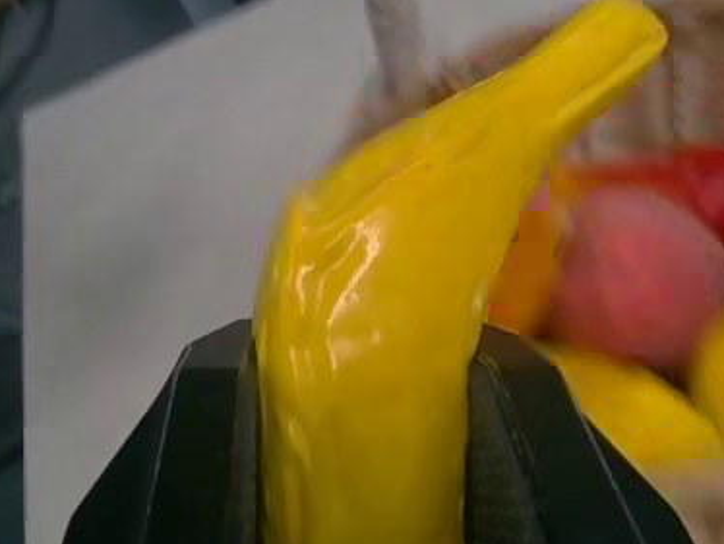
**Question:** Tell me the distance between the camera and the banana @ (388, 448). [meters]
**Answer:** About 0.072 metres

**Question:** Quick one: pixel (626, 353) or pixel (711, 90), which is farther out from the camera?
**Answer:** Pixel (711, 90)

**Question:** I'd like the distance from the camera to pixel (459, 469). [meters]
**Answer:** About 0.075 metres

